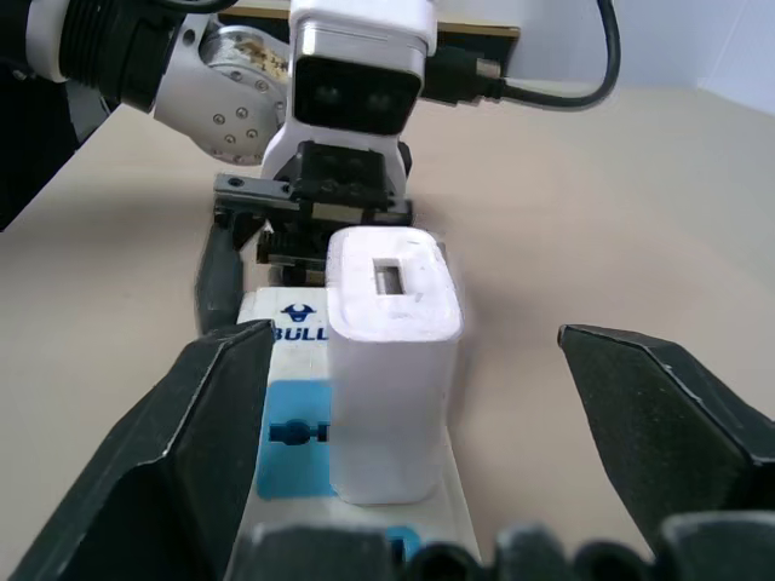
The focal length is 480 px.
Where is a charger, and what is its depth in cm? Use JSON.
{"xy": [390, 364], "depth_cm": 9.4}
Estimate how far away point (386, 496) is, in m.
0.108
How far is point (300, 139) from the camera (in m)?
0.185
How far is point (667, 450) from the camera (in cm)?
6.9
